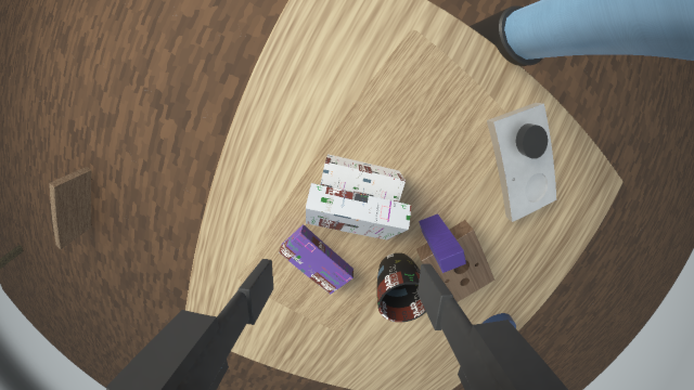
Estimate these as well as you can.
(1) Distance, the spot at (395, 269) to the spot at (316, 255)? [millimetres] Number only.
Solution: 114
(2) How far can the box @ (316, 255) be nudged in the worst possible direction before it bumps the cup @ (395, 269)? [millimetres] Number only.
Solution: 36
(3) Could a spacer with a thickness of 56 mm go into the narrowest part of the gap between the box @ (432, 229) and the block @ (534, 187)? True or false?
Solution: True
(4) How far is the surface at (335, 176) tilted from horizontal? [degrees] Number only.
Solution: 0
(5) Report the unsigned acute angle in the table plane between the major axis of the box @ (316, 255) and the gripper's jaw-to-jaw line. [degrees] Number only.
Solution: 45
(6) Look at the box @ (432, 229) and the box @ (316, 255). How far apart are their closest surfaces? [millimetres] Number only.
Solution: 122
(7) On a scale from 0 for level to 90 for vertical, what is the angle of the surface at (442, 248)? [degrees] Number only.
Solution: 90
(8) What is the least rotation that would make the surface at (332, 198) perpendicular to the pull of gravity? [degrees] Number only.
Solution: 39
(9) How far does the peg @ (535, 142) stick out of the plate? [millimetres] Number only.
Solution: 18
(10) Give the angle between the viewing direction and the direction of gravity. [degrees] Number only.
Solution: 20
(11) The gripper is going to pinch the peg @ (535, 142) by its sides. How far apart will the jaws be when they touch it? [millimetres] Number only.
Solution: 48
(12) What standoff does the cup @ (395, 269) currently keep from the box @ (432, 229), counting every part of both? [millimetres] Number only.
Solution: 35
